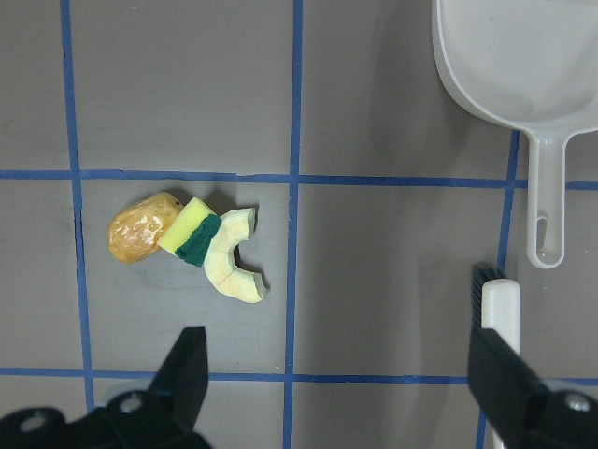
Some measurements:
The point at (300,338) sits 50 centimeters from the camera.
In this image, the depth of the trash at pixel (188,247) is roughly 42 centimeters.
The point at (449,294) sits 49 centimeters from the camera.
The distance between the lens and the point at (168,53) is 45 centimeters.
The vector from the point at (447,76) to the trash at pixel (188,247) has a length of 30 centimeters.
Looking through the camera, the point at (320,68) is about 46 centimeters away.
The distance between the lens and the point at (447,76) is 42 centimeters.
